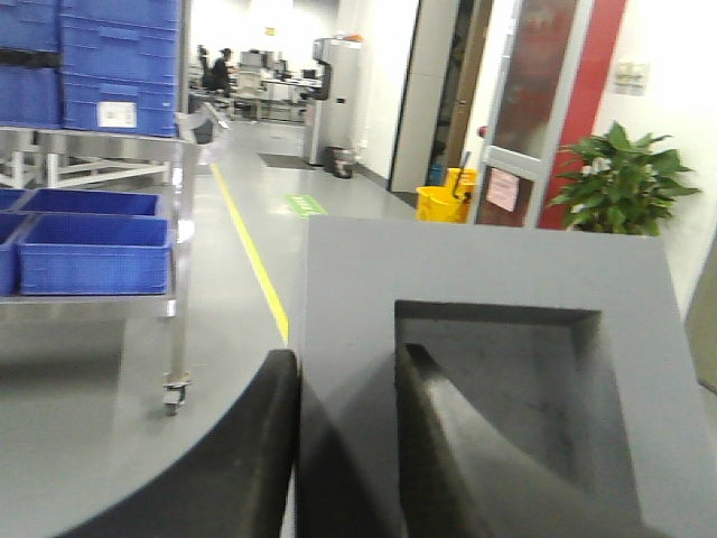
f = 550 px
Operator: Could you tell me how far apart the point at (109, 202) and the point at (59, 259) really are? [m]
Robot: 0.58 metres
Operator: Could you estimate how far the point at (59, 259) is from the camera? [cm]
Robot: 165 centimetres
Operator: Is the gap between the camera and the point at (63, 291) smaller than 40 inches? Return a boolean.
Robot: false
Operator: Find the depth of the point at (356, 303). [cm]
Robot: 13 centimetres
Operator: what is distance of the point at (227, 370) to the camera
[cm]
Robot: 210 centimetres
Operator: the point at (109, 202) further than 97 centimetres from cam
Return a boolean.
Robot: true
